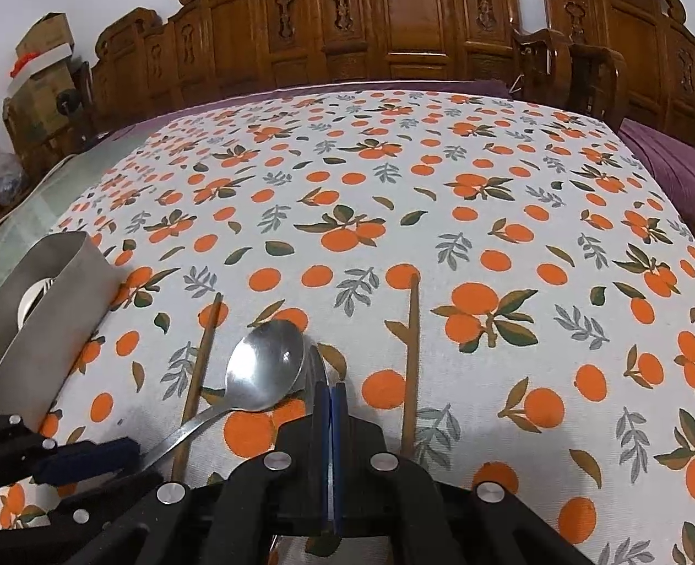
Give the depth of pixel <119, 490> relative to the camera. [mm] Roughly is fine. Say it as you would aloud. -> Ninety-nine millimetres.
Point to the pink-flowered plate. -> Not visible.
How far is it from pixel <301, 468> over to pixel <371, 468>? [mm] Roughly is fine. Say it as you would aloud. -> Eighteen millimetres.
